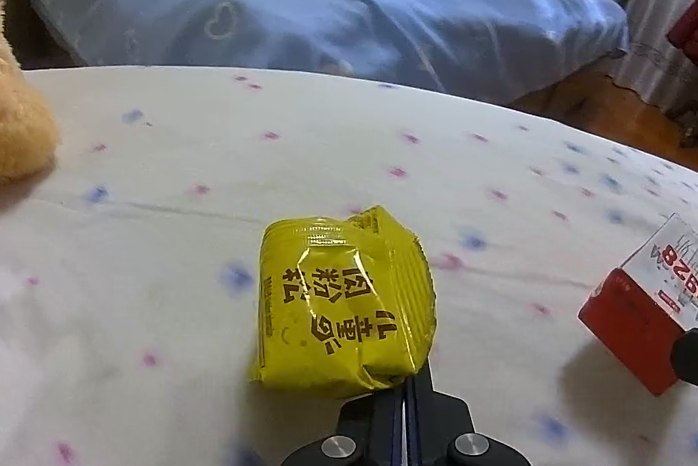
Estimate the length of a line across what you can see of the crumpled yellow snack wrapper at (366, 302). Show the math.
Real span ≈ 4.8 cm
Opposite edges: (257, 294), (435, 307)
Apparent span = sqrt((435 - 257)^2 + (307 - 294)^2) = 178 px
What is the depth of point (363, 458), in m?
0.077
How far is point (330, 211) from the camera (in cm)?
19.8
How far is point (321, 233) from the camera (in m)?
0.115
